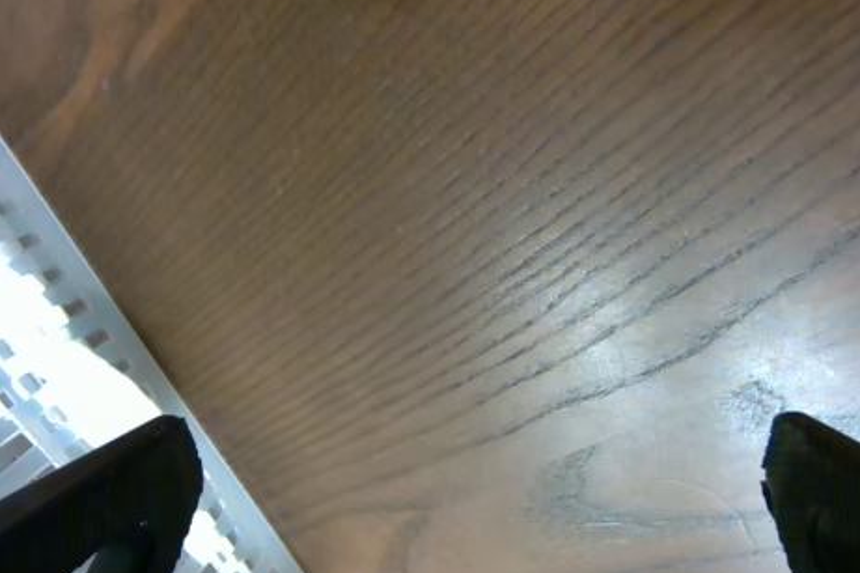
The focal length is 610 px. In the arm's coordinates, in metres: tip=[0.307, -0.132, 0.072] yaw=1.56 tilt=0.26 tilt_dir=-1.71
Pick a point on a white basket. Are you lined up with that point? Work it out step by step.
White basket: at (13, 351)
Going straight down, the gripper lands at: (548, 254)
Offset right in the image ≈ -0.169 m
Offset up in the image ≈ -0.040 m
Image right, in the arm's axes = (cos(yaw), sin(yaw)) = (cos(1.56), sin(1.56)) = (0.011, 1.000)
Image up, in the arm's axes = (-sin(yaw), cos(yaw)) = (-1.000, 0.011)
Move = offset right · image right + offset up · image up = -0.169 · (0.011, 1.000) + (-0.040) · (-1.000, 0.011) = (0.038, -0.169) m
New position = tip + move = (0.307, -0.132) + (0.038, -0.169) = (0.345, -0.301) m
Distance to move = √(0.038² + (-0.169)²) = 0.173 m
Lined up (within 0.02 m)? 0.173 ≥ 0.02, so no
